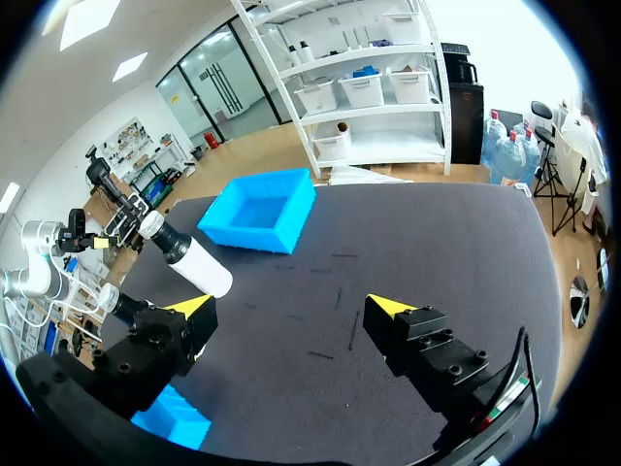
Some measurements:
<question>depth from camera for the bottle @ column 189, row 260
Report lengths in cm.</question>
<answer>28.9cm.</answer>
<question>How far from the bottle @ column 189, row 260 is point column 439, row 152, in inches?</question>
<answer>65.2in.</answer>
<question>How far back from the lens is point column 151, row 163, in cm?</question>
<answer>343.0cm.</answer>
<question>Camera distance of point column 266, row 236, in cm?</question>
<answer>34.4cm.</answer>
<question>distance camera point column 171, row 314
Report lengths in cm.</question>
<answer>6.8cm.</answer>
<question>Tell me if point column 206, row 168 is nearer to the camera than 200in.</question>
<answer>Yes.</answer>
